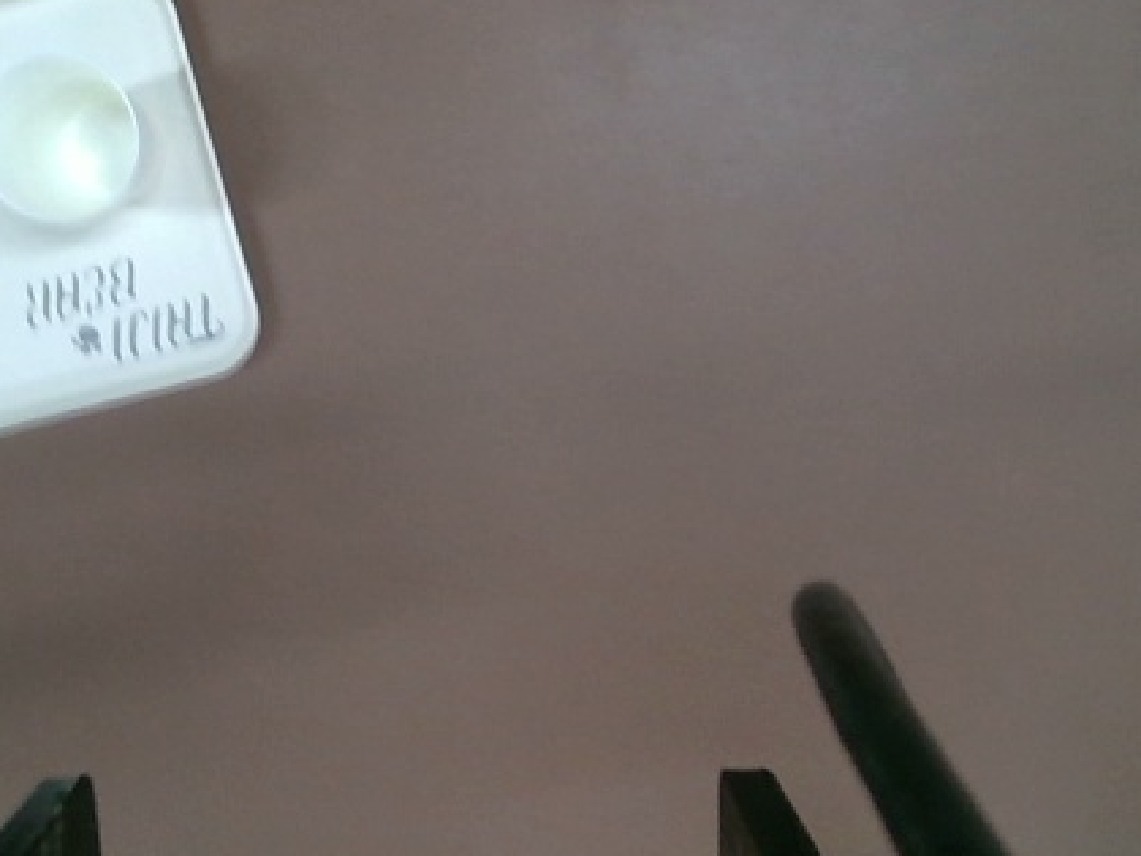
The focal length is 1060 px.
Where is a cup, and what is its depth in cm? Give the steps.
Location: (55, 126)
Opposite edges: (55, 58), (55, 224)
Size in the image = 224 - 58 = 166 px
Actual size ≈ 8.6 cm
Distance = focal length * actual size / size in the image = 1060 * 8.6 / 166 = 54.9 cm
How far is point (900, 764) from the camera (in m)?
0.115
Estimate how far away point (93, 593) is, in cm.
60.1
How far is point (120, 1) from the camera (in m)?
0.543
